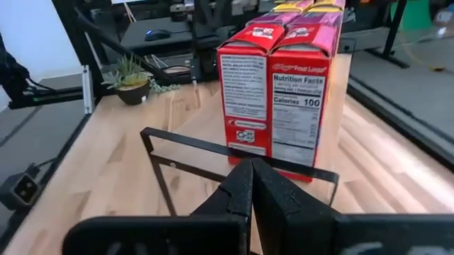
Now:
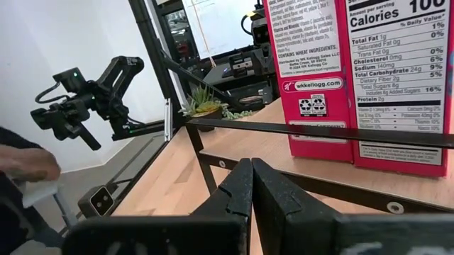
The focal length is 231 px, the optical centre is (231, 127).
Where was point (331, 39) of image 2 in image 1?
[262, 102]
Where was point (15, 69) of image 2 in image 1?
out of view
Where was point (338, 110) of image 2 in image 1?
[261, 141]
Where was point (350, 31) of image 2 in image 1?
[273, 103]
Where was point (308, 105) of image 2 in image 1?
[243, 135]
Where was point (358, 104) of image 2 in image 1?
[273, 141]
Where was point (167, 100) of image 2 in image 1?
[85, 67]
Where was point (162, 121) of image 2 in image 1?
[79, 89]
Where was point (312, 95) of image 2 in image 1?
[246, 130]
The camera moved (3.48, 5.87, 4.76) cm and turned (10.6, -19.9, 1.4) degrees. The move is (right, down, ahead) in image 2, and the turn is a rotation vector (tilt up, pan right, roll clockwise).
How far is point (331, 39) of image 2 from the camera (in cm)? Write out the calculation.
Same point in image 1: (262, 102)
Lens distortion: small
Corrected for the turn = (262, 102) rotated by (-10.6, 19.9, -1.4) degrees = (351, 143)
Disparity in y = 143 - 39 = 104 px
Pixels from centre = 143 - 127 = 16 px
Depth = (focal length * move down - pixels from centre * move ahead) / disparity = (231 * 5.87 - 16 * 4.76) / 104 = (1355.97 - 76.16) / 104 = 1279.81 / 104 = 12.3 cm
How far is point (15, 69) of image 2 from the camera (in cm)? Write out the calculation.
Same point in image 1: out of view, so can't triangulate
Depth: about 228.1 cm
